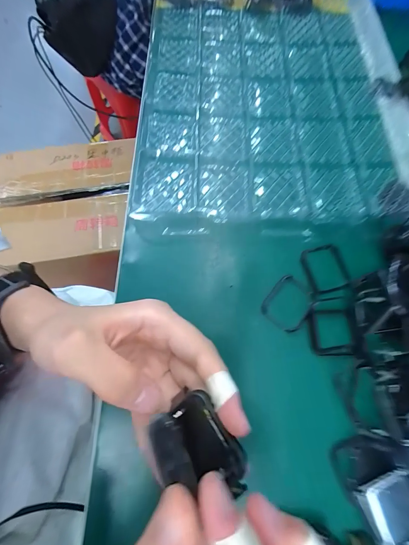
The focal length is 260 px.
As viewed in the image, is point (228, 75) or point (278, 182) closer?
point (278, 182)

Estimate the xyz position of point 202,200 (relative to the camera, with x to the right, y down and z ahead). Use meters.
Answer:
(-0.002, -0.074, 0.257)

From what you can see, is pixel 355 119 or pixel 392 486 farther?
pixel 355 119

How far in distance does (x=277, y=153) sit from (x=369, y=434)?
26.8 cm

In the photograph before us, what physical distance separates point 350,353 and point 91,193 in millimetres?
628

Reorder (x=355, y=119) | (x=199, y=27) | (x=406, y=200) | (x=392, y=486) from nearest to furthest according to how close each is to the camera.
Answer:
(x=392, y=486) < (x=406, y=200) < (x=355, y=119) < (x=199, y=27)

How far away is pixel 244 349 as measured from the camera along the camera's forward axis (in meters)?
0.237

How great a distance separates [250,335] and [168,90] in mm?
302

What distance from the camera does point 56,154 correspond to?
2.164ft

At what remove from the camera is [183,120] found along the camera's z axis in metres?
0.287

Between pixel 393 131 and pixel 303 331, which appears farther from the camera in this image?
pixel 393 131

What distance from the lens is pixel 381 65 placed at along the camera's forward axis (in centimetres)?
29.4

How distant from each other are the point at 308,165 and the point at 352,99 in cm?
12.0

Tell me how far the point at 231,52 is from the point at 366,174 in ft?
0.807

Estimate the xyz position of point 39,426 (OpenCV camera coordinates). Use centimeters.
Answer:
(-18.1, 16.8, 31.6)

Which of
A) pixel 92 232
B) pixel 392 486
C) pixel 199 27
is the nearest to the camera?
pixel 392 486

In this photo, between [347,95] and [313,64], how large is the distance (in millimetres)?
68

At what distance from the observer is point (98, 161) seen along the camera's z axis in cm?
65.5

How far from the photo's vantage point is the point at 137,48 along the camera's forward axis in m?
0.583

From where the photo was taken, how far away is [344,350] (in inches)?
8.67

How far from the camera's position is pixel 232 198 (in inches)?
10.20

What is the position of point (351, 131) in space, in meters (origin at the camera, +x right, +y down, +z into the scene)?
(0.175, -0.168, 0.280)

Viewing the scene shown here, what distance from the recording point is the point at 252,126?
286 mm
